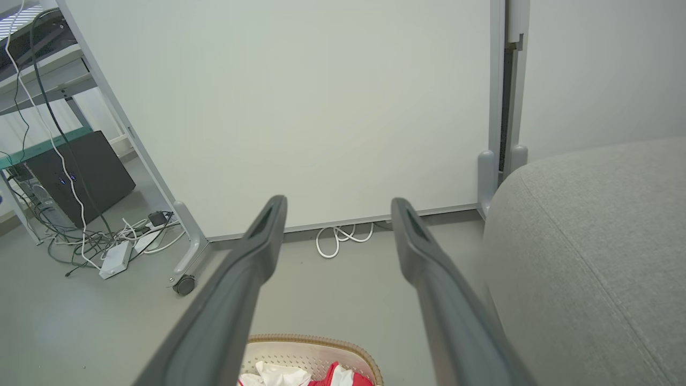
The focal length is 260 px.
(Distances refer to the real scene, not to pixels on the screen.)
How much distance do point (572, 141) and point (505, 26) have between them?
34.1 centimetres

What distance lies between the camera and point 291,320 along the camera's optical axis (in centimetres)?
66.9

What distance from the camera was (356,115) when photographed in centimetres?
66.9

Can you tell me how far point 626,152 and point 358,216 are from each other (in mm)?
611

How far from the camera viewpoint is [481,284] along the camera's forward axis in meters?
0.624

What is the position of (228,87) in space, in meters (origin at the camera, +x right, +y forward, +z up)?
(-0.286, 0.667, 0.264)

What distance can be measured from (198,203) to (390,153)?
0.652 m

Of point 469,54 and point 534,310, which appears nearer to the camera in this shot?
point 534,310

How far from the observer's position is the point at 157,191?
5.831 ft

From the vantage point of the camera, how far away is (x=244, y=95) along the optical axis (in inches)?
26.49

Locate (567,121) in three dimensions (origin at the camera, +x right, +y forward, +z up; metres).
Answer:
(0.554, 0.620, 0.170)

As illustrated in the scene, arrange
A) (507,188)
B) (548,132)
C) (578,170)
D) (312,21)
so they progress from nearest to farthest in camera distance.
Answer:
(578,170) → (507,188) → (312,21) → (548,132)

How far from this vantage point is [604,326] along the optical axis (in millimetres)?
204

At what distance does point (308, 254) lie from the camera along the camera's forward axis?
871mm

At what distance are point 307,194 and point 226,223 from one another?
32.5 centimetres

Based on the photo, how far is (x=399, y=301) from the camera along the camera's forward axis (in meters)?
0.644

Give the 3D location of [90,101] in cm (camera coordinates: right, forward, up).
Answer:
(-173.1, 174.4, 62.3)

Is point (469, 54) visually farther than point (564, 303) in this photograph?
Yes

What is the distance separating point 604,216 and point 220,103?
2.552 ft

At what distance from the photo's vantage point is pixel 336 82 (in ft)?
2.077

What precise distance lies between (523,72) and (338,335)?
2.408 feet

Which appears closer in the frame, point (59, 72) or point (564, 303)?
point (564, 303)

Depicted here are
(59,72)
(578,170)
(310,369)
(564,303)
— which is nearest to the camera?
(564,303)
